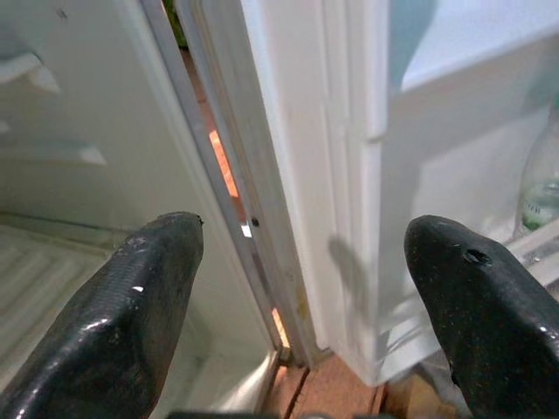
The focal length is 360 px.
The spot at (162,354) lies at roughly 7.3 cm from the camera.
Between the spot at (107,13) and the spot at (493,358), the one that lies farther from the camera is the spot at (107,13).
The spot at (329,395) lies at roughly 47.7 cm from the camera.
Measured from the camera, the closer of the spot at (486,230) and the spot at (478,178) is the spot at (478,178).
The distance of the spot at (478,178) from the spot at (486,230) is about 9.2 cm.
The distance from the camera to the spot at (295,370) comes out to 50.7 cm.
